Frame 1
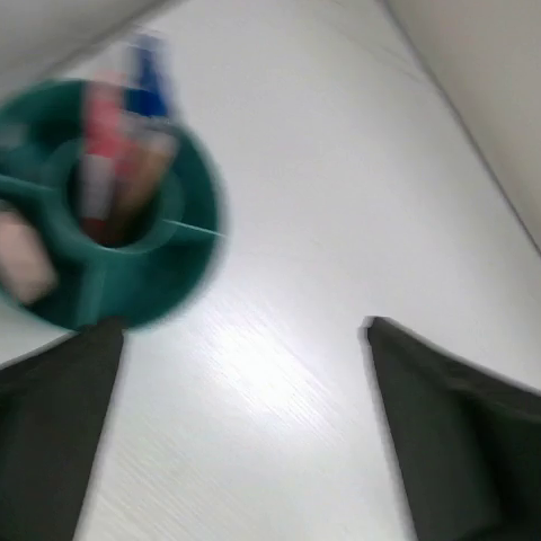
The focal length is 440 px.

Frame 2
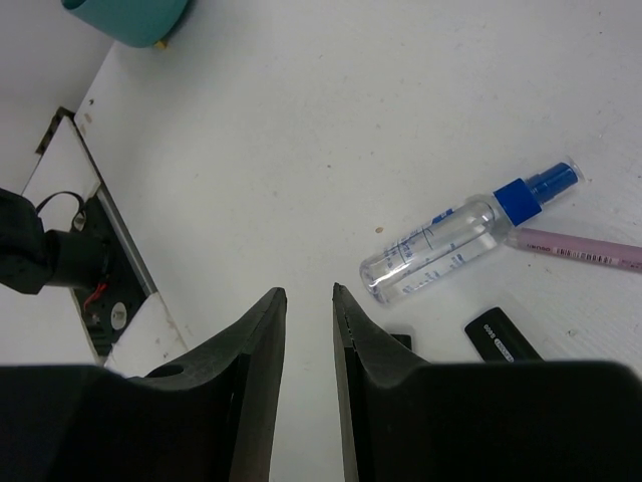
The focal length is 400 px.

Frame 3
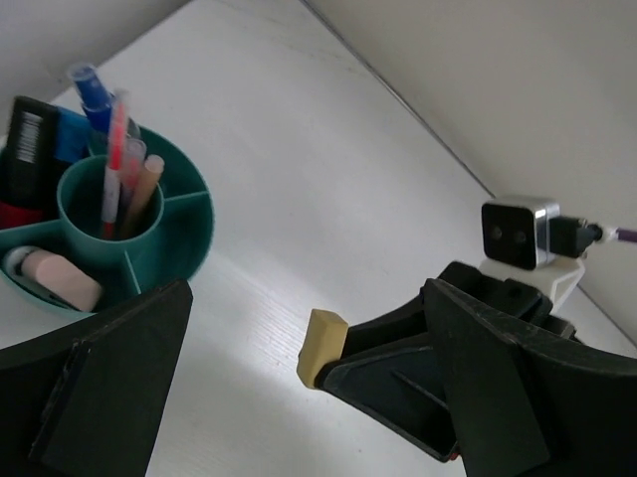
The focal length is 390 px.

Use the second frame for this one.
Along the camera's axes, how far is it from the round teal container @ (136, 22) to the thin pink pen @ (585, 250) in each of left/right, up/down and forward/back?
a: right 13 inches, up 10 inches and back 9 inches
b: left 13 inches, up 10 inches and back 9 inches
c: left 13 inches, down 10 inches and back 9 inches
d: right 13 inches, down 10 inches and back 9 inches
d

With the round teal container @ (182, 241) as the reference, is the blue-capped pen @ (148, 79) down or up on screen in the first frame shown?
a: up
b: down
a

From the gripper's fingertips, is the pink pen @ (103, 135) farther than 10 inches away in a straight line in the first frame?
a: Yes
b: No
b

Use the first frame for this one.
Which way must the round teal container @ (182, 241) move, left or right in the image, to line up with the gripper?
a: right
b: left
a

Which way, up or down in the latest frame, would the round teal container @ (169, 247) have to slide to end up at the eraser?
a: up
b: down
b

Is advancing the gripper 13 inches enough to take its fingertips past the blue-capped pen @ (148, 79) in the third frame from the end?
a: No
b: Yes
b

